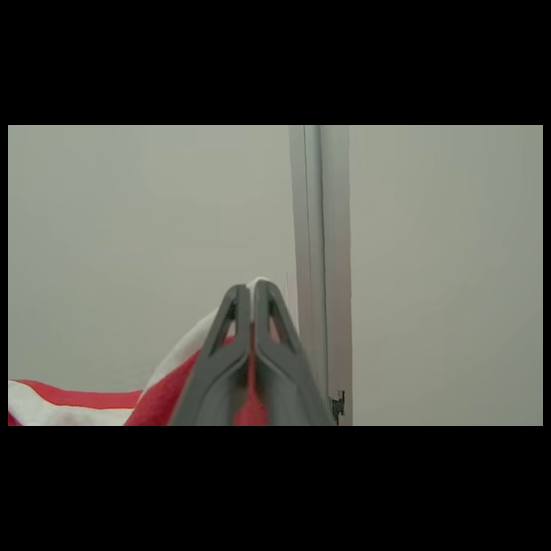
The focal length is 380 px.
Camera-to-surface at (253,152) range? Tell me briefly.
Looks like 48.6 cm.

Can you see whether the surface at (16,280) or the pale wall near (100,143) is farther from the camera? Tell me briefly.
That would be the surface at (16,280).

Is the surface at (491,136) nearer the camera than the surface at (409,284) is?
Yes

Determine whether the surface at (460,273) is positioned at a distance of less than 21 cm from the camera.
No

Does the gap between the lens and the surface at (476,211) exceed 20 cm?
Yes

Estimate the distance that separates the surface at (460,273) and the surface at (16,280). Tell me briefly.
I get 77.8 cm.

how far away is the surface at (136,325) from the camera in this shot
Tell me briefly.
It's 62.2 cm away.

